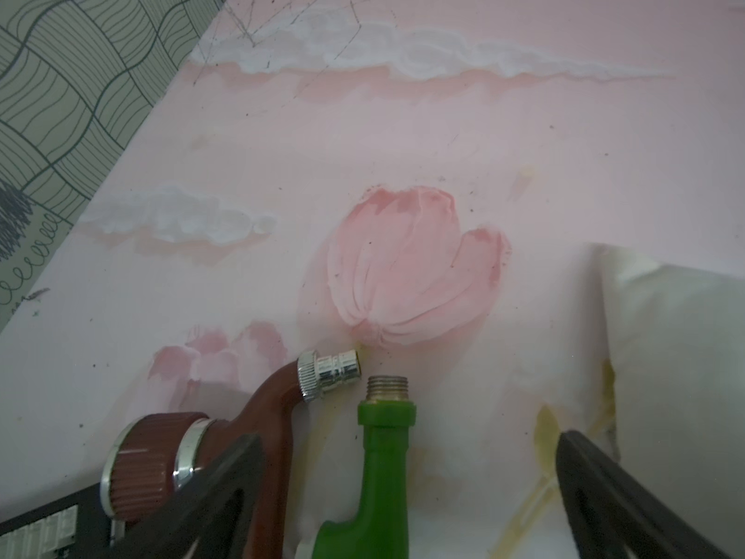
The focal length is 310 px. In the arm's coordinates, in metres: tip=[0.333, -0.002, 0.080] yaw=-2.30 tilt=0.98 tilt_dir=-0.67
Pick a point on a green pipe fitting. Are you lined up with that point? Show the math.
Green pipe fitting: at (373, 536)
Where the gripper would land if lowered straight down: (421, 453)
Offset right in the picture ~ -0.017 m
Offset up in the picture ~ -0.027 m
Picture right, in the arm's axes = (cos(yaw), sin(yaw)) = (cos(-2.30), sin(-2.30)) = (-0.666, -0.746)
Picture up, in the arm's axes = (-sin(yaw), cos(yaw)) = (0.746, -0.666)
Move = offset right * picture right + offset up * picture up = -0.017 * (-0.666, -0.746) + (-0.027) * (0.746, -0.666) = (-0.009, 0.031) m
Target = tip + move = (0.333, -0.002) + (-0.009, 0.031) = (0.324, 0.029) m
Length of the move = sqrt((-0.009)**2 + 0.031**2) = 0.032 m
Lined up (within 0.02 m)? 0.032 >= 0.02, so no
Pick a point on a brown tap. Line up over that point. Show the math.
Brown tap: at (168, 445)
Where the gripper would land if lowered straight down: (421, 453)
Offset right in the picture ~ -0.101 m
Offset up in the picture ~ 0.002 m
Picture right, in the arm's axes = (cos(yaw), sin(yaw)) = (cos(-2.30), sin(-2.30)) = (-0.666, -0.746)
Picture up, in the arm's axes = (-sin(yaw), cos(yaw)) = (0.746, -0.666)
Move = offset right * picture right + offset up * picture up = -0.101 * (-0.666, -0.746) + 0.002 * (0.746, -0.666) = (0.069, 0.074) m
Target = tip + move = (0.333, -0.002) + (0.069, 0.074) = (0.402, 0.072) m
Length of the move = sqrt(0.069**2 + 0.074**2) = 0.101 m
Lined up to begin with (within 0.02 m)? 0.101 >= 0.02, so no
